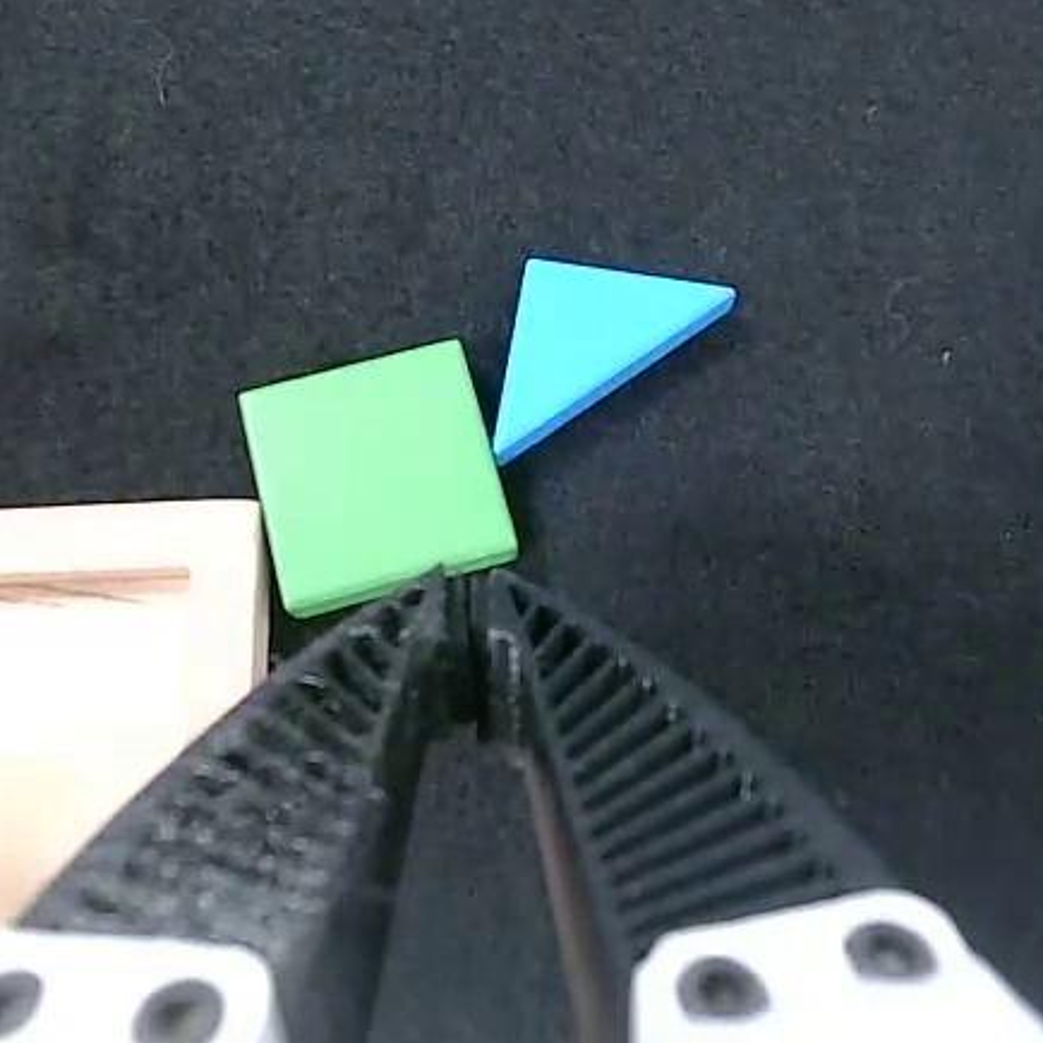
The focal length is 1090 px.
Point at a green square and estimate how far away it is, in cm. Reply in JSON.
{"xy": [377, 475], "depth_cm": 16.5}
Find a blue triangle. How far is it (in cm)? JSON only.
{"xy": [598, 344], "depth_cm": 17.3}
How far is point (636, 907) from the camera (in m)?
0.08
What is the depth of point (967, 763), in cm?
16.2
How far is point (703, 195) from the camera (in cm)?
19.0
